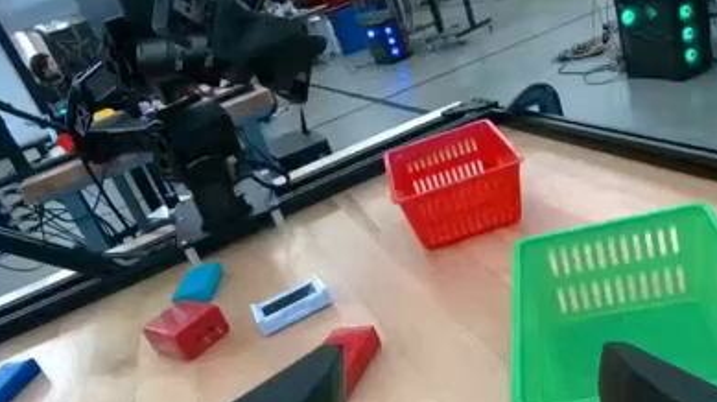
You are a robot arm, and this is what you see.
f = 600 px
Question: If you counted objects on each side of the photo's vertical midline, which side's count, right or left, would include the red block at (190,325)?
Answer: Left

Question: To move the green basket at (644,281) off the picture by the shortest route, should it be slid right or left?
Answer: Right

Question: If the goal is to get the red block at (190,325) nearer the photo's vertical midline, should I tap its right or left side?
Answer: Left

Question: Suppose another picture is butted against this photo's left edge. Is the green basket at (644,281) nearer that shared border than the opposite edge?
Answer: No

